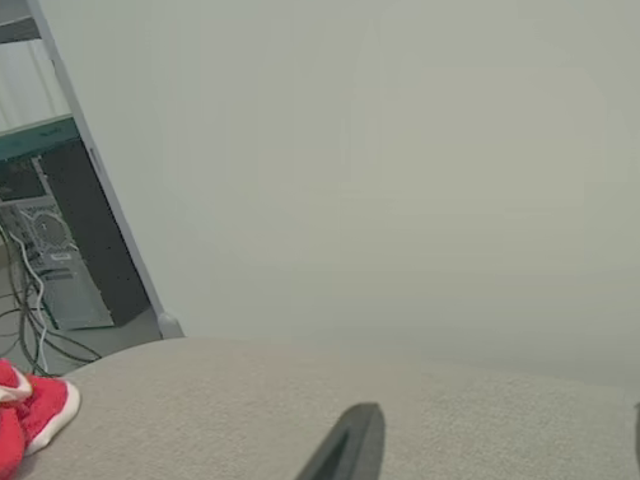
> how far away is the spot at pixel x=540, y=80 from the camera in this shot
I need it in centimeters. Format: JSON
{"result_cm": 62.2}
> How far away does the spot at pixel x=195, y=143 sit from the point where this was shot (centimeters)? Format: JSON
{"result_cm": 95.7}
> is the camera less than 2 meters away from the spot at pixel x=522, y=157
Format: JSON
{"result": true}
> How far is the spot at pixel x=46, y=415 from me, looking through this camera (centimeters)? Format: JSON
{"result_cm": 52.3}
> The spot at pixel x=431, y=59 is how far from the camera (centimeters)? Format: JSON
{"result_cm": 69.0}
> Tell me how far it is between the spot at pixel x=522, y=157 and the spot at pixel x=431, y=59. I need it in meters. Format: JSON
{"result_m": 0.136}
